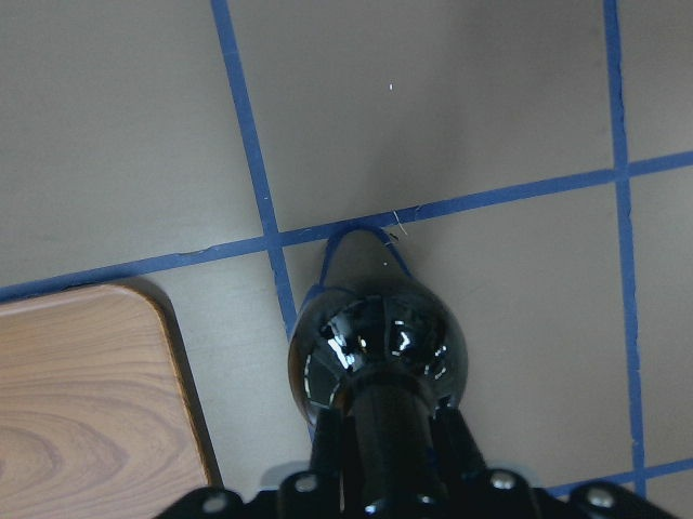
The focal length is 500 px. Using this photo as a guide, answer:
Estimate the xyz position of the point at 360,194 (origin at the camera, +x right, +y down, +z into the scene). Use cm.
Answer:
(0.6, -4.3, 33.6)

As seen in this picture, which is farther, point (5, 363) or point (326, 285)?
point (5, 363)

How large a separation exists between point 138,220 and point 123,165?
0.04 meters

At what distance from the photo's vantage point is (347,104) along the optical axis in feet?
1.06

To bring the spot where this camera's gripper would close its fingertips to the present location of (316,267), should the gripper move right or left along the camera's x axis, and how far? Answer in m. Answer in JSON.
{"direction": "left", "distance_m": 0.036}

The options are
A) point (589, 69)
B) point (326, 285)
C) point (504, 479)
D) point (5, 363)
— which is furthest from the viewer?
point (5, 363)

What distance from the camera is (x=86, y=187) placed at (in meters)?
0.33

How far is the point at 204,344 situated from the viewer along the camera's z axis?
0.35m

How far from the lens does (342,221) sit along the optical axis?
0.34 m

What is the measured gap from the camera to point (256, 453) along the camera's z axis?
1.229ft

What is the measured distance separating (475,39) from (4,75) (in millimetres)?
296

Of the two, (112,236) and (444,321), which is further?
(112,236)

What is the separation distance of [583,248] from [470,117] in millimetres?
122

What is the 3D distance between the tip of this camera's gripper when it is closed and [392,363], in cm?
2.5

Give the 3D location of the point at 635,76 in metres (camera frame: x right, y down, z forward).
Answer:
(0.186, -0.120, 0.327)

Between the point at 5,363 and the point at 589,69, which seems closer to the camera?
the point at 589,69

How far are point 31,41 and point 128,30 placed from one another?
60mm

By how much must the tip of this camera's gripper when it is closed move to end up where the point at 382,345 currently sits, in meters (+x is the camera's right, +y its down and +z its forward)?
(-0.001, -0.028, 0.016)

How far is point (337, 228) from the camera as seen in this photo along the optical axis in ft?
1.12

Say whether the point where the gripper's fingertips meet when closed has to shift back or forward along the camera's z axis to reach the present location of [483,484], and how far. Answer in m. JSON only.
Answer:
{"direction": "back", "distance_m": 0.047}

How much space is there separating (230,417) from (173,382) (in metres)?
0.05

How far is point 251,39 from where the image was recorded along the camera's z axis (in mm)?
312

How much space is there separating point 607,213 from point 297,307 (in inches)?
8.88

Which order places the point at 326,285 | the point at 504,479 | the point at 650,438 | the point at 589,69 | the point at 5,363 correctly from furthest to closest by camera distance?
the point at 650,438, the point at 5,363, the point at 589,69, the point at 326,285, the point at 504,479

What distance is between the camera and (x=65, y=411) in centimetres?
35.8

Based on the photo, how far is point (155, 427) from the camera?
0.36m

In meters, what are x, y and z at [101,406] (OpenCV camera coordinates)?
(-0.179, 0.106, 0.358)
